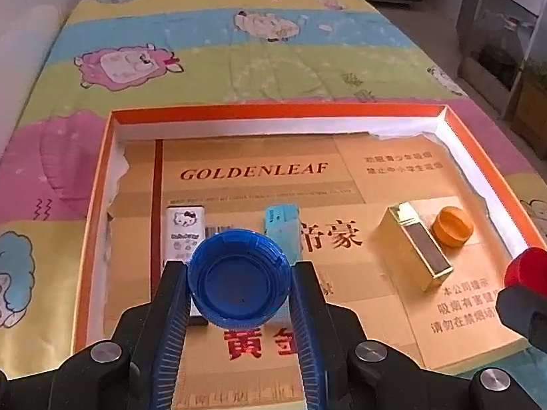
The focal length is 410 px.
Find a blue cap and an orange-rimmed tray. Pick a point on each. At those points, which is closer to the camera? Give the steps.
Blue cap: at (240, 277), depth ≈ 12.2 cm
Orange-rimmed tray: at (277, 111), depth ≈ 33.3 cm
Depths: 12.2 < 33.3
Answer: blue cap
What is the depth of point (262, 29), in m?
0.526
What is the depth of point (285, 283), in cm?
12.3
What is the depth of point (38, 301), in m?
0.219
